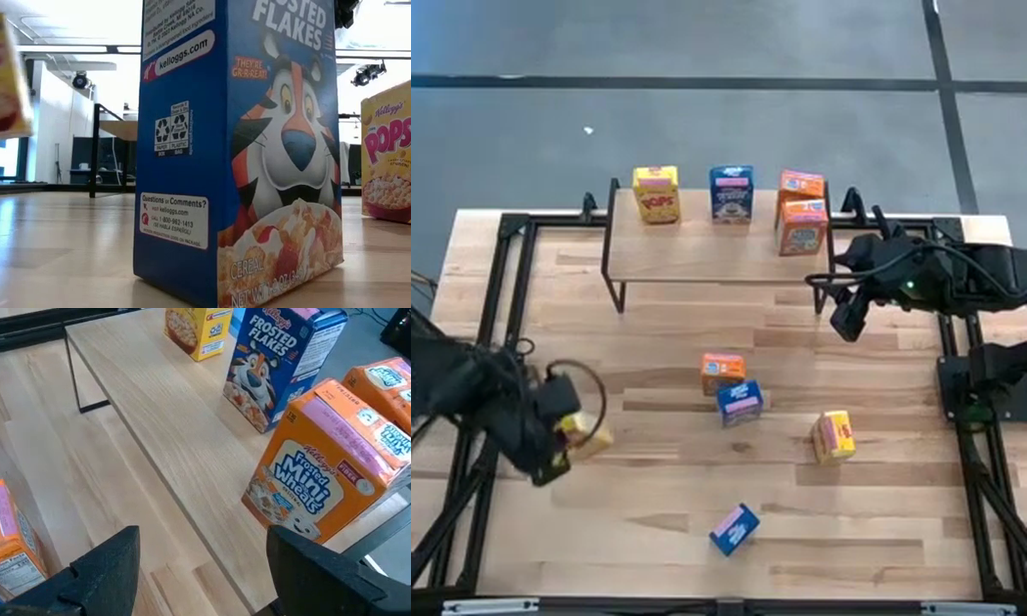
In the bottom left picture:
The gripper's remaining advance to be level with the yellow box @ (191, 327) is 30.7 centimetres.
